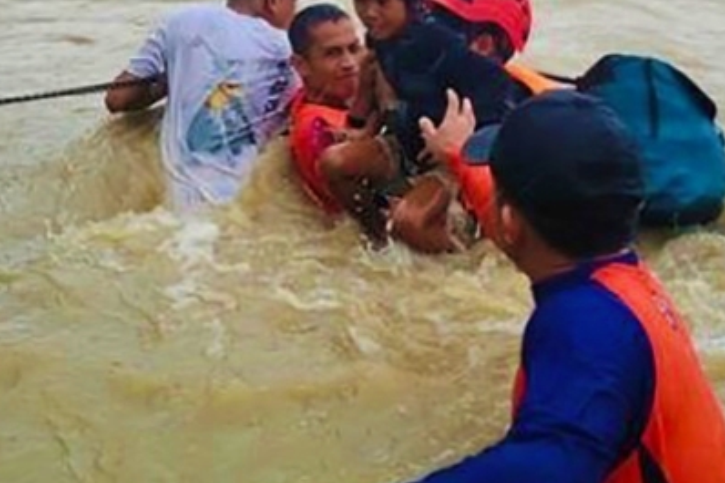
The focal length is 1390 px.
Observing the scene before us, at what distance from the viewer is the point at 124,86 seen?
6.13 meters

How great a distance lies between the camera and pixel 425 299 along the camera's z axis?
468cm

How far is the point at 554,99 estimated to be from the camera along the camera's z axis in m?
2.19

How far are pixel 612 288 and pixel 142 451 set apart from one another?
1.89m

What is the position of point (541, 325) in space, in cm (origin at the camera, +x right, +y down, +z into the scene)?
(27, 13, 207)

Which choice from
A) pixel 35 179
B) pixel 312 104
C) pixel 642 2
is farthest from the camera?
pixel 642 2

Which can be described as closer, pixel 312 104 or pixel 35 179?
pixel 312 104

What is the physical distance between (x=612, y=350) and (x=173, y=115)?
3947 mm

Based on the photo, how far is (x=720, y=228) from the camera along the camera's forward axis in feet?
16.7

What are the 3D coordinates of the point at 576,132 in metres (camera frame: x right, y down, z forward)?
(0.33, -0.17, 2.13)

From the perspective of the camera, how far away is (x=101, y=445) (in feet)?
12.1

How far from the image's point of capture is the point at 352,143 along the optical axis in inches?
194

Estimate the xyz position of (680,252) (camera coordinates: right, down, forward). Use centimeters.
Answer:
(112, 4, 487)

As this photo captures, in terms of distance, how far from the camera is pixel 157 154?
20.3 feet

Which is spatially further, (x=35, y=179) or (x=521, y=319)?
(x=35, y=179)

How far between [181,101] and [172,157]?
0.23 meters

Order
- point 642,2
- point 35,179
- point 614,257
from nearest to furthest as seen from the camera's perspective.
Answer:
1. point 614,257
2. point 35,179
3. point 642,2

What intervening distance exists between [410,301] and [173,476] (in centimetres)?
137

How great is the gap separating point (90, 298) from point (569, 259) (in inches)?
114

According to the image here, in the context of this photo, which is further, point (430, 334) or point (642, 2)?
point (642, 2)

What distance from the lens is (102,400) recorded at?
13.1 feet

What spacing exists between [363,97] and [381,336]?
937 millimetres

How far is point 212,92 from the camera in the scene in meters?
5.63
